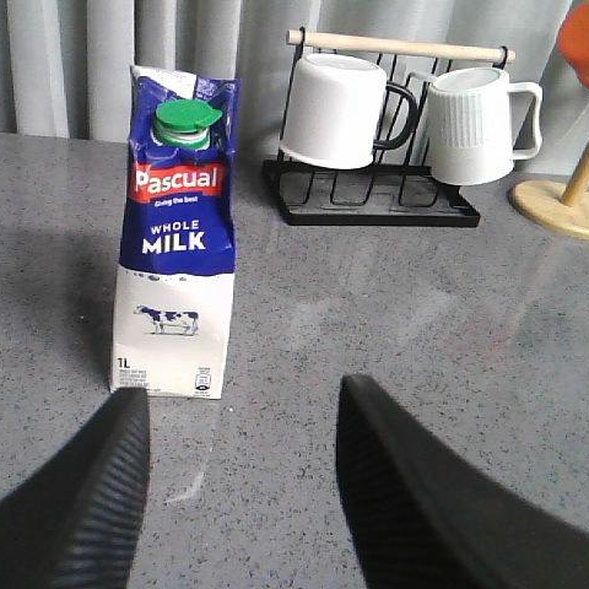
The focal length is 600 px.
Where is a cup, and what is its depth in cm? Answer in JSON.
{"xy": [338, 91], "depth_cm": 54.0}
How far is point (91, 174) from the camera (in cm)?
65.4
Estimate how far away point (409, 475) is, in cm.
8.1
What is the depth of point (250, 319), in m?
0.49
